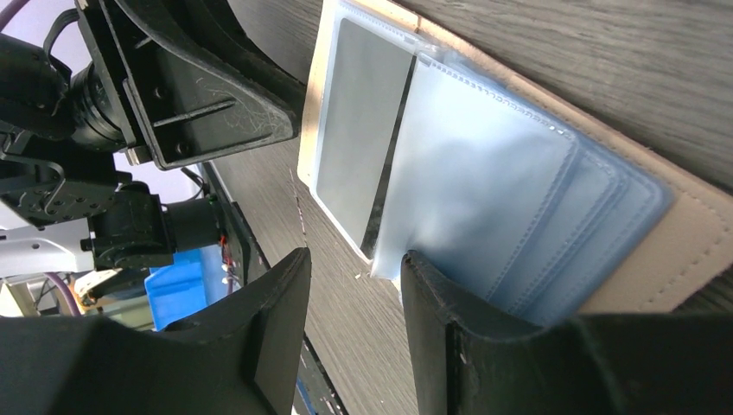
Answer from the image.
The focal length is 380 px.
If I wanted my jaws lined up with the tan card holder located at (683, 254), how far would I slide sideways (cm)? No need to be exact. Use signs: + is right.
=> 7
